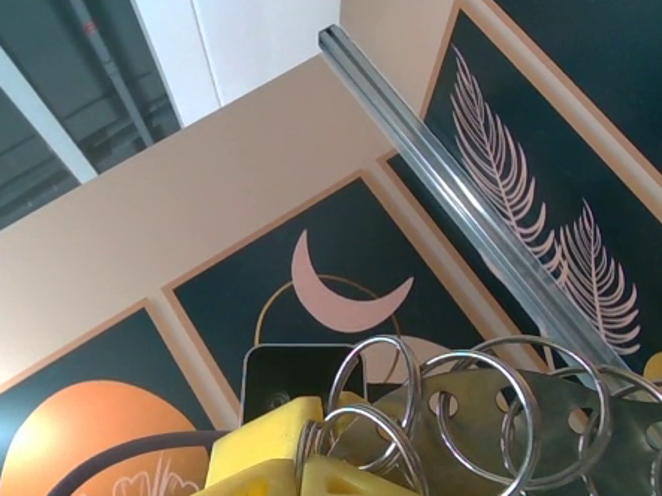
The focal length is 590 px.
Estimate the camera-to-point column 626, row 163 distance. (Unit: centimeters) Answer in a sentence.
In this image, the depth of point column 626, row 163 is roughly 55.6 cm.

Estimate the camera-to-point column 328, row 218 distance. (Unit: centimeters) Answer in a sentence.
In this image, the depth of point column 328, row 218 is roughly 82.4 cm.

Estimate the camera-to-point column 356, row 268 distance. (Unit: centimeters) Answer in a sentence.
In this image, the depth of point column 356, row 268 is roughly 80.1 cm.

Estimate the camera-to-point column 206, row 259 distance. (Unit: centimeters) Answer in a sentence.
In this image, the depth of point column 206, row 259 is roughly 79.7 cm.

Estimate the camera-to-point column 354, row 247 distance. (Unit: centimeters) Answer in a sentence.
In this image, the depth of point column 354, row 247 is roughly 81.1 cm.

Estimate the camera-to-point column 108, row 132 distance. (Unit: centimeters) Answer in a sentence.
In this image, the depth of point column 108, row 132 is roughly 299.6 cm.

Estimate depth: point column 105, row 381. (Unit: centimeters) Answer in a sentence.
The camera is separated from point column 105, row 381 by 73.4 cm.

